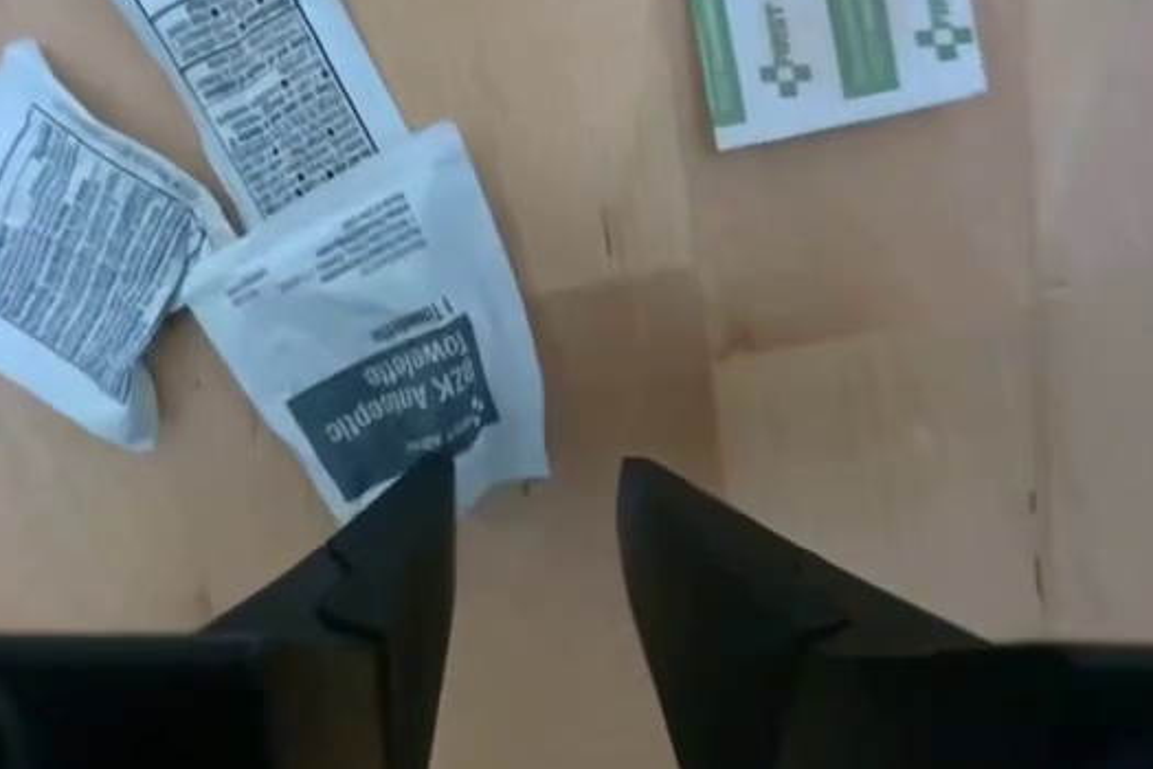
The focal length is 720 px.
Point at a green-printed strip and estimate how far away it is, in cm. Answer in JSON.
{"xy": [835, 51], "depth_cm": 9.3}
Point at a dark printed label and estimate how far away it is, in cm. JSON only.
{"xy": [394, 409], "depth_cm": 11.2}
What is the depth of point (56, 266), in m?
0.12
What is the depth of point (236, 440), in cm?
11.7
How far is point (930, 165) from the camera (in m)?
0.10
